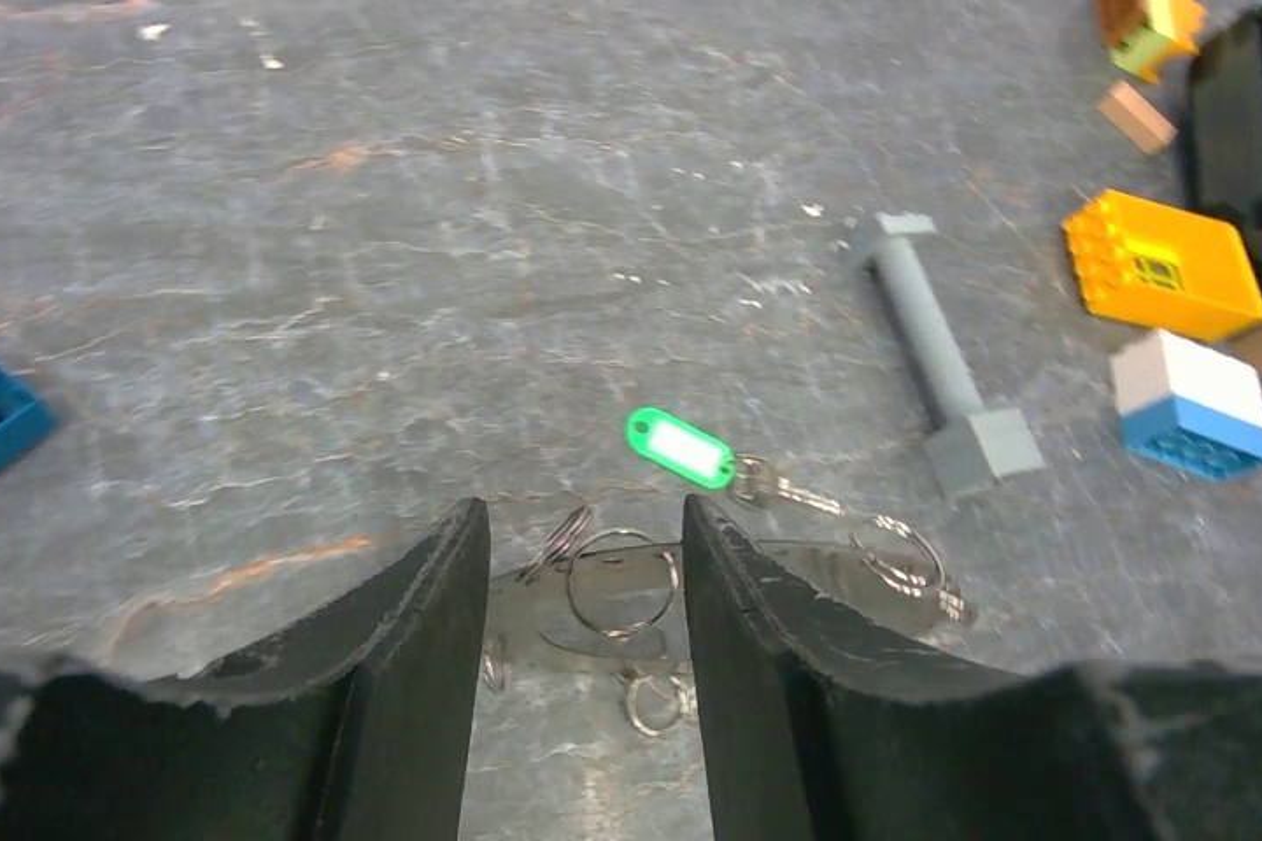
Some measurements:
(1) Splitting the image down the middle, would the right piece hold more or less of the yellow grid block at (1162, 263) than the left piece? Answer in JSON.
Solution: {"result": "more"}
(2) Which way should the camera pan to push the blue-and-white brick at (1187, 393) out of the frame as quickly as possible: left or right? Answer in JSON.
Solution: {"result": "left"}
